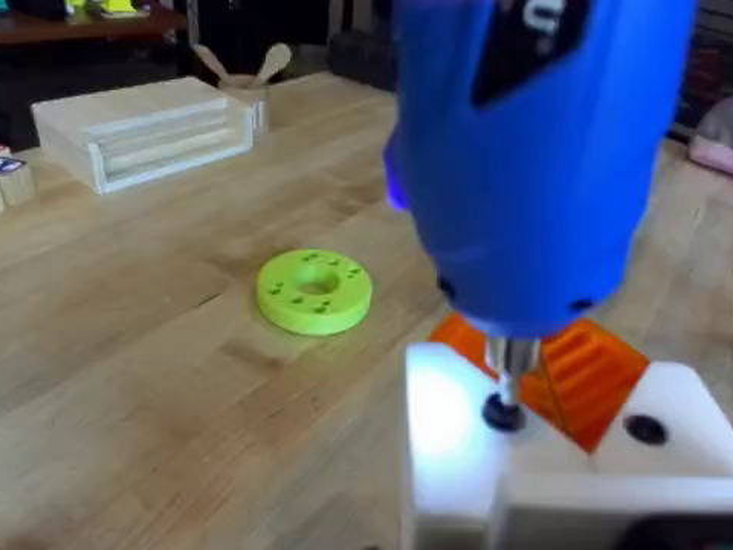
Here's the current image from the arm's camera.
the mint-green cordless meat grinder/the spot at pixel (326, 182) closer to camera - Can't see any mint-green cordless meat grinder
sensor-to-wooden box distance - 577 millimetres
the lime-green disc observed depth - 451 millimetres
